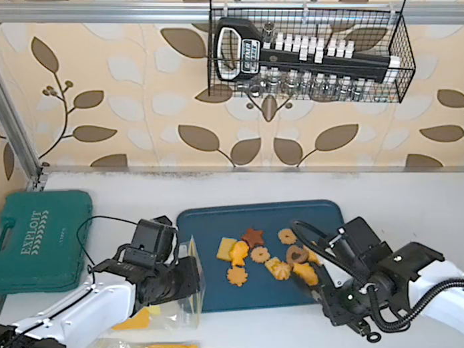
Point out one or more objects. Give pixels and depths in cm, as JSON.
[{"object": "clear resealable duck bag", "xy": [180, 315], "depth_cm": 91.2}, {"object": "green plastic tool case", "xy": [41, 238], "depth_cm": 103.6}]
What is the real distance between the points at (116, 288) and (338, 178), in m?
0.746
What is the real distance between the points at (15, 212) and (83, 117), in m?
0.265
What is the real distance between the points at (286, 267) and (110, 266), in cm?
43.6
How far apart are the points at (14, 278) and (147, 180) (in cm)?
39.3
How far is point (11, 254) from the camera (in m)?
1.021
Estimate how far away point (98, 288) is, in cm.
60.9
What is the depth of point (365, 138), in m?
1.196
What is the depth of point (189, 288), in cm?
82.9
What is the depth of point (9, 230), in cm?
109.2
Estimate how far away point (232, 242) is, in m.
1.066
